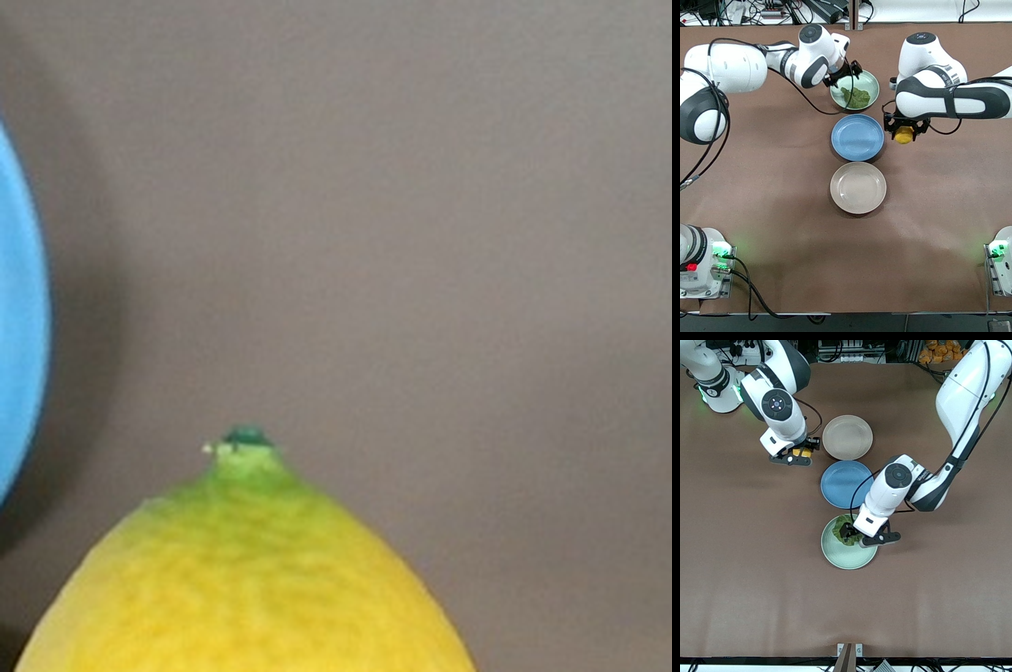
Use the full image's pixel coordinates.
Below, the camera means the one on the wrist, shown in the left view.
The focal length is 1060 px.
1. What's the camera's distance to point (279, 215)? A rough figure will do. Spell it out.
two hundred seventy-seven millimetres
2. Compute the norm of the vector from point (28, 101) to point (567, 542). A rough figure will do. Spell it out.
one hundred eighty-nine millimetres
3. Can you tell how far point (469, 333) is from the camera? A rough figure will do. Spell it out.
two hundred eighty-six millimetres
4. Looking at this photo, what's the depth of point (197, 431)? A rough figure will do. Spell it out.
two hundred ninety-one millimetres
5. Depth reading at point (567, 542)? A rough figure will do. Spell it out.
three hundred three millimetres
6. What is the depth value of point (28, 101)? A rough figure will do. Spell it out.
two hundred sixty-eight millimetres
7. Depth estimate for point (570, 39), please. A rough figure will do. Spell it out.
two hundred sixty-eight millimetres
8. Tell me the distance between the camera and point (20, 147). A rough figure will do. Spell it out.
two hundred seventy millimetres
